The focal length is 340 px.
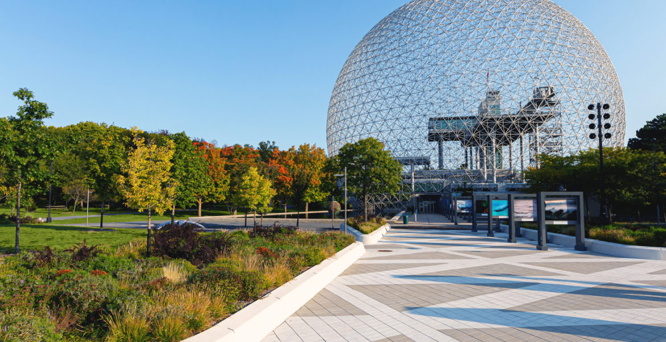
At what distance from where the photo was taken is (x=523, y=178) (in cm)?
4347

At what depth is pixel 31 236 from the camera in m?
19.9

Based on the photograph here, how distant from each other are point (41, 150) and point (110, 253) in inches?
251

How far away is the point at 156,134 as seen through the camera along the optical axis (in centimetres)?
3731

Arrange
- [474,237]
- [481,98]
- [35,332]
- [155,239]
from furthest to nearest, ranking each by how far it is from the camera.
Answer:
[481,98] → [474,237] → [155,239] → [35,332]

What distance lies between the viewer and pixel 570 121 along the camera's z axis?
51.2 meters

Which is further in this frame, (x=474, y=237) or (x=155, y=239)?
(x=474, y=237)

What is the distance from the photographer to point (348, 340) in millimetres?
5855

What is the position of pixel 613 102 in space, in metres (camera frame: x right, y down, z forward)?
(46.72, -11.34, 57.44)

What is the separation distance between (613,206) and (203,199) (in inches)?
2261

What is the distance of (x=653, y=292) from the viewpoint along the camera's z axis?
9.34 m

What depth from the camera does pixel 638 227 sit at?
2217 cm

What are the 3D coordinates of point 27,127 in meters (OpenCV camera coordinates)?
(-13.13, -1.85, 14.82)

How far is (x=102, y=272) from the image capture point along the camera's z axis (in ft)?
28.8

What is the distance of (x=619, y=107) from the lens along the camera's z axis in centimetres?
5947

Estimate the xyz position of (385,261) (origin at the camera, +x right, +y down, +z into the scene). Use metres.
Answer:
(2.19, 3.80, 14.52)

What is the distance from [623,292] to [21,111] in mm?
23110

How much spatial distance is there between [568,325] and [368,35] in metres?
69.2

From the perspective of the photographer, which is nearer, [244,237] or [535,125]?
[244,237]

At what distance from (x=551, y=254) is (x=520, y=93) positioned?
1557 inches

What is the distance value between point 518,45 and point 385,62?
65.4 ft

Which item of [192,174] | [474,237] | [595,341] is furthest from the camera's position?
[192,174]

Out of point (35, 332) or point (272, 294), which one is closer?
point (35, 332)
